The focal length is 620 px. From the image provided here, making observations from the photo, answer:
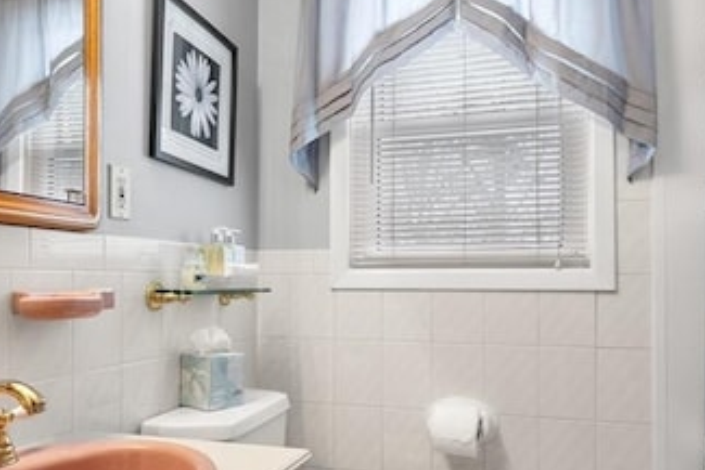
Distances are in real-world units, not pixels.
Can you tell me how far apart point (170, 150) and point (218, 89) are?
0.33 metres

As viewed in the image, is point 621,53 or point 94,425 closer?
point 94,425

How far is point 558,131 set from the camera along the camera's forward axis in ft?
6.17

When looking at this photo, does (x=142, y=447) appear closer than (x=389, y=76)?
Yes

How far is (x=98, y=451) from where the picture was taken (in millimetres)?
1027

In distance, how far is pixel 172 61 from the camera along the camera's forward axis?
1621 mm

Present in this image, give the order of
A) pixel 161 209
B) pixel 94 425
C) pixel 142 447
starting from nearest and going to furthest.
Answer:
pixel 142 447
pixel 94 425
pixel 161 209

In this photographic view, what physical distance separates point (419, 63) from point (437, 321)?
0.82 meters

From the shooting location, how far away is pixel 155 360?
1.46m

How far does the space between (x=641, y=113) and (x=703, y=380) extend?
0.75 m

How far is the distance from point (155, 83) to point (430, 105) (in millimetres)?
852

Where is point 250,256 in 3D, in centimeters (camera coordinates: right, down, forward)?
(-34, 8, 206)

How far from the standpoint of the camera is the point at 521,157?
1905mm

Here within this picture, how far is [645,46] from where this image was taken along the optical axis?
176 centimetres

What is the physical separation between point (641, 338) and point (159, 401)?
1322 millimetres

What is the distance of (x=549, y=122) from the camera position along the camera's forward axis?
1.89 metres

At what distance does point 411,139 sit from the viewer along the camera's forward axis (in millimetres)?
1995

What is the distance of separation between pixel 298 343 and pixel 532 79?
43.1 inches

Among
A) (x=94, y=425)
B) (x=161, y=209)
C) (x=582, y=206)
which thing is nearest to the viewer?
(x=94, y=425)

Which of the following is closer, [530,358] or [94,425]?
[94,425]

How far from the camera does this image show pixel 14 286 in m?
1.09

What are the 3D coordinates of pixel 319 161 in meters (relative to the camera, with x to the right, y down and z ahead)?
(-0.11, -0.23, 2.05)

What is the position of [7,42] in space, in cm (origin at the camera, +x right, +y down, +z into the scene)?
(-62, -34, 113)
